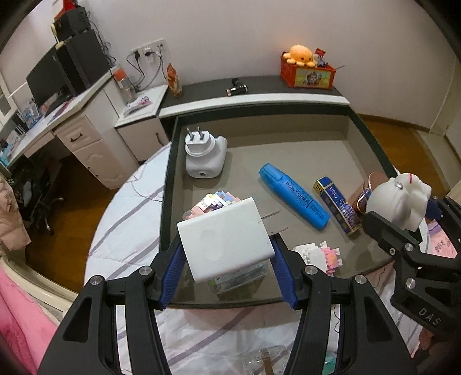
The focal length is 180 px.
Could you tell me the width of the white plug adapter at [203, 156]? about 0.052 m
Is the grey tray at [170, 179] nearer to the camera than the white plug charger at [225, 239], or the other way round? the white plug charger
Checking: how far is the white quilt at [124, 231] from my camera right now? about 0.208 m
